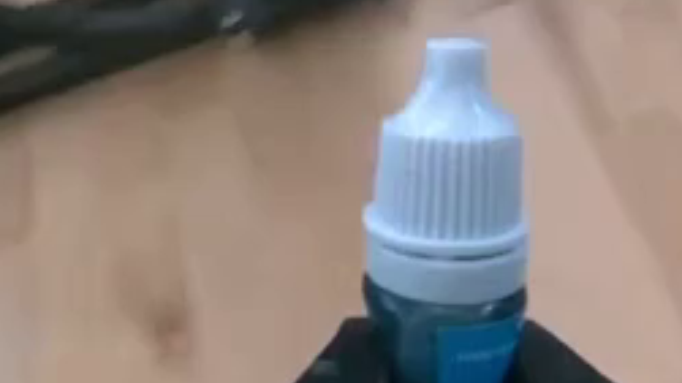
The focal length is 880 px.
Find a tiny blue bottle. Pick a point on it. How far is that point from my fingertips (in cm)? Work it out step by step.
Where the fingertips would meet: at (443, 377), depth ≈ 10.9 cm
Tiny blue bottle: at (444, 289), depth ≈ 8.9 cm
Forward = object depth - fingertip depth = 8.9 - 10.9 = -2.0 cm
Right of the fingertips ≈ -0.2 cm
Down from the fingertips ≈ -1.2 cm
Total distance = √(forward² + right² + down²) = √((-2.0)² + (-0.2)² + (-1.2)²) = 2.3 cm
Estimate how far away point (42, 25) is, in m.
0.546
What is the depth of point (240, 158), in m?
0.526
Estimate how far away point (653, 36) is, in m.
0.497
